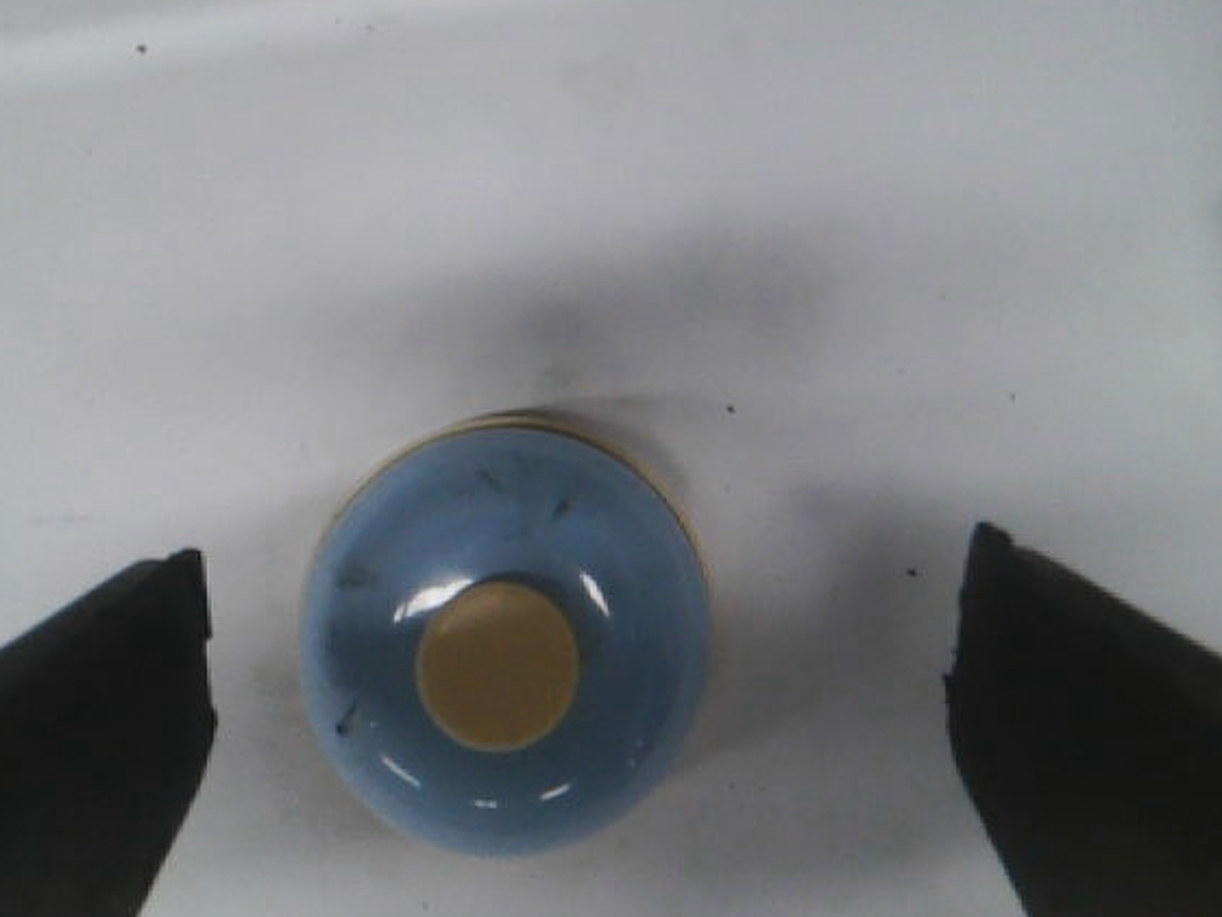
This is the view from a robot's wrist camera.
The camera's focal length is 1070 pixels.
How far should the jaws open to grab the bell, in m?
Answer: I'd say 0.056 metres.
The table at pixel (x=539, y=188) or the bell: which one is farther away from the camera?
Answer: The table is further.
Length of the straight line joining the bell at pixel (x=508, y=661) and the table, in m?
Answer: Straight line: 0.082 metres.
